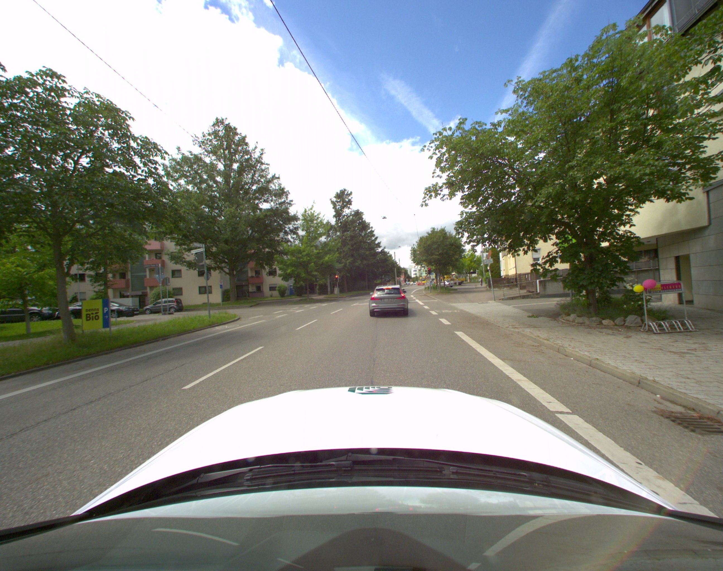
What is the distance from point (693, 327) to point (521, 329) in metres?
4.16

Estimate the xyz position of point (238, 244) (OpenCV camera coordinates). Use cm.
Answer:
(-1650, -500, 3500)

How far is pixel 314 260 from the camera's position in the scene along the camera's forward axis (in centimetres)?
3025

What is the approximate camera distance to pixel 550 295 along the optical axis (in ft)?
62.3

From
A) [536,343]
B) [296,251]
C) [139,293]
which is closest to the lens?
[536,343]

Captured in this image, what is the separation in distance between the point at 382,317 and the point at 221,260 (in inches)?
1174

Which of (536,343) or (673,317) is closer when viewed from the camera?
(536,343)

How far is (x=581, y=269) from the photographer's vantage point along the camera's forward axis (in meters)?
9.60

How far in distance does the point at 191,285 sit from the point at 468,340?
147 feet

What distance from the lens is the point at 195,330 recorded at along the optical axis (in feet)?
39.0

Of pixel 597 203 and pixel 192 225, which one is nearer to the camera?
pixel 597 203

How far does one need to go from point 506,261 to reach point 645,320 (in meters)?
33.2

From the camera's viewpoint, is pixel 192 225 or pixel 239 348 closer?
pixel 239 348

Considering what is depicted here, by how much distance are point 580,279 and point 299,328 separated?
10.2 metres

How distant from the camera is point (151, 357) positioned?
722 centimetres

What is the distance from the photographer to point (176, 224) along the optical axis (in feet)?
33.5

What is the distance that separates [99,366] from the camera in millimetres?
6571

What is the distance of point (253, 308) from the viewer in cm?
2630

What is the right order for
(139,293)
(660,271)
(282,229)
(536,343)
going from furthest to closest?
(139,293)
(282,229)
(660,271)
(536,343)

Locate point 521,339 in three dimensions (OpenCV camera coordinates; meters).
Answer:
(4.27, 1.50, 7.44)

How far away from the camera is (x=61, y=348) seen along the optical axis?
7855mm

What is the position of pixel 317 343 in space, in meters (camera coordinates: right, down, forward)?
(-1.34, 1.59, 7.35)

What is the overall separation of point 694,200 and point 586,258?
15.0ft
